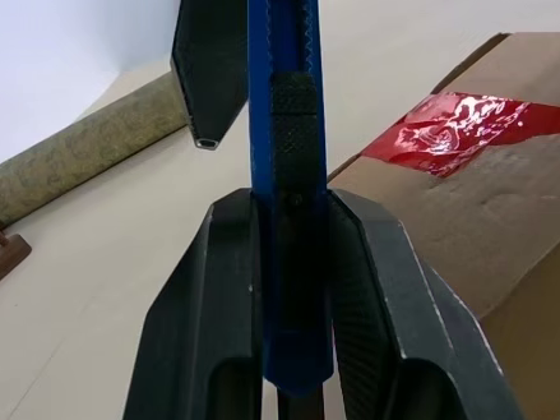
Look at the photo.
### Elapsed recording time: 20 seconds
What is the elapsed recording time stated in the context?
The stated elapsed recording time is 20 seconds.

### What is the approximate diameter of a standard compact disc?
A standard compact disc is approximately 12 centimetres in diameter.

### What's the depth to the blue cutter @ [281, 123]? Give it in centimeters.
9.0

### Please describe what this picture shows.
The picture shows a black gripper holding a blue utility cutter with a black slider above a pale surface, with a cardboard box bearing red tape on the right and a mottled, brownish cylindrical object on the left.

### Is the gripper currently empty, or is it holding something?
The gripper is holding an object between its fingers.

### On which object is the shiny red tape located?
The shiny red tape is on the cardboard box.

